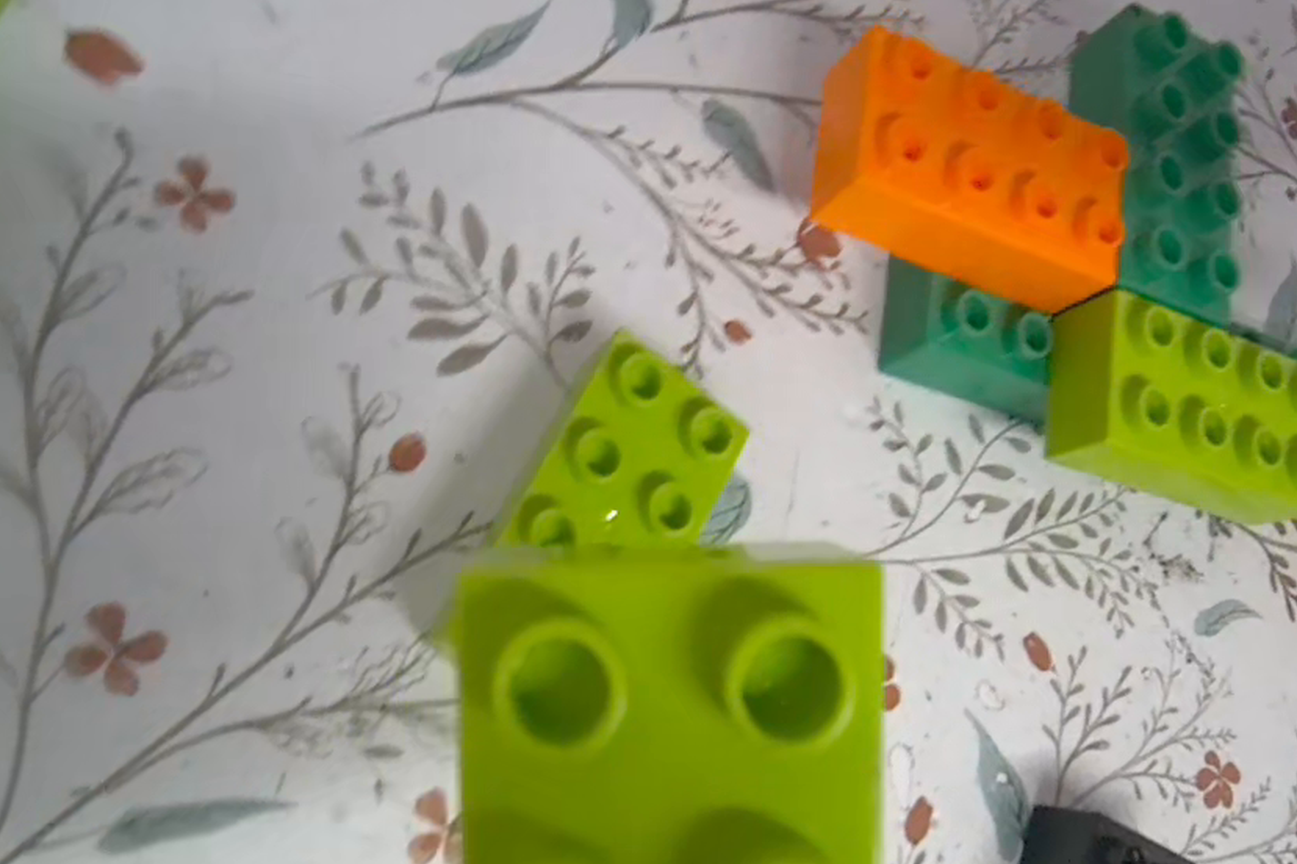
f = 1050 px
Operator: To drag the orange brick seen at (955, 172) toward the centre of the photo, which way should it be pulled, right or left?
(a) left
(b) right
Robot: (a) left
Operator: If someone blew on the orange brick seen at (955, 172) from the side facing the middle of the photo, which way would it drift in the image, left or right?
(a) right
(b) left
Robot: (a) right
